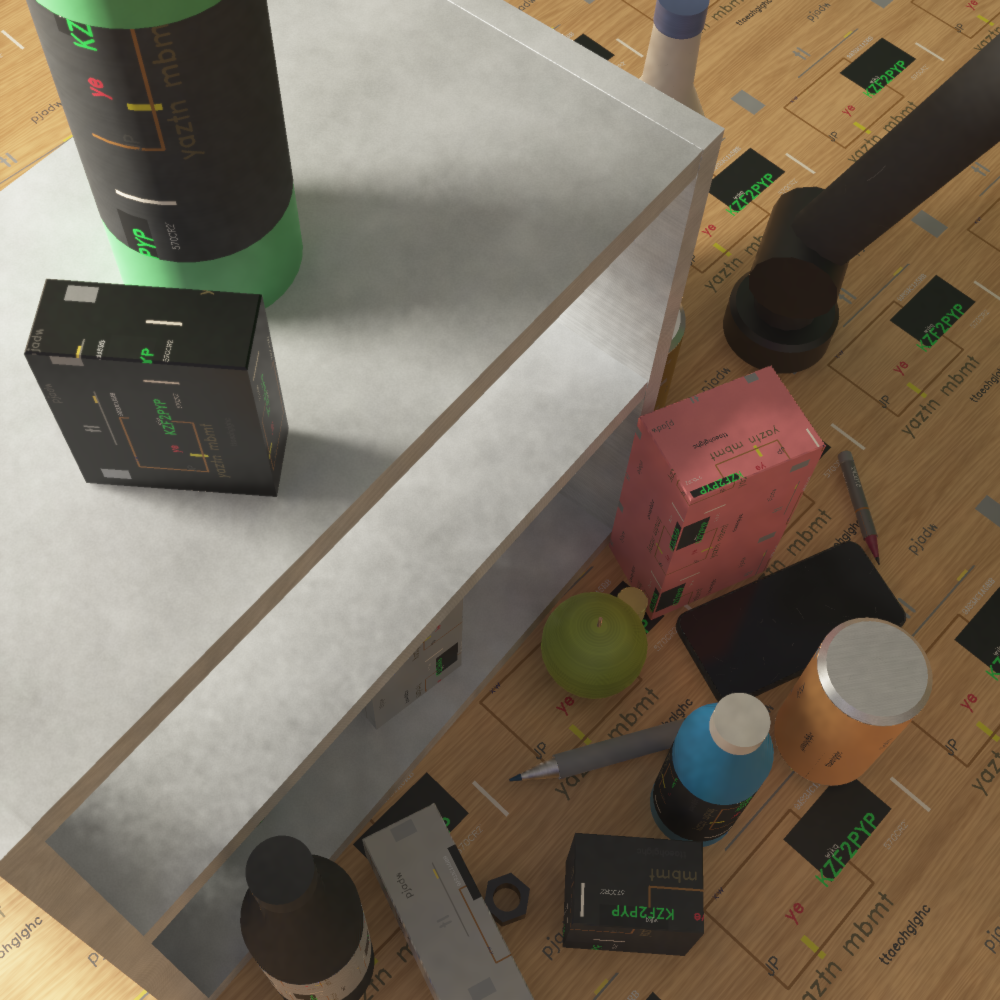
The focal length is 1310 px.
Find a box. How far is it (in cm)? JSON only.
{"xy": [633, 894], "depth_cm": 73.2}
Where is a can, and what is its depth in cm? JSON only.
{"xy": [852, 700], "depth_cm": 73.7}
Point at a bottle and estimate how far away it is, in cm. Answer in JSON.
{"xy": [713, 769], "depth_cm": 71.1}
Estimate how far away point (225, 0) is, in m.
0.407
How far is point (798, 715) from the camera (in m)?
0.794
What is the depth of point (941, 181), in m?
0.808
